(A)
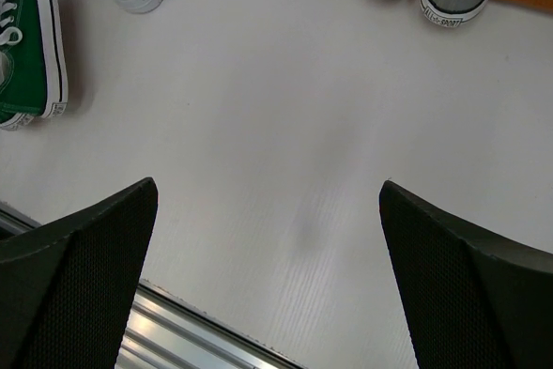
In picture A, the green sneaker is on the left.
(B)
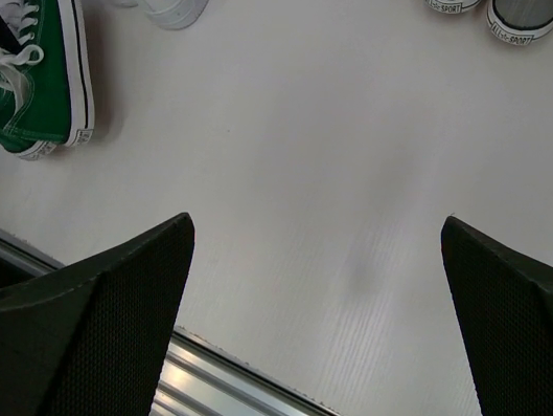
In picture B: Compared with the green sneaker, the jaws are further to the right in the image.
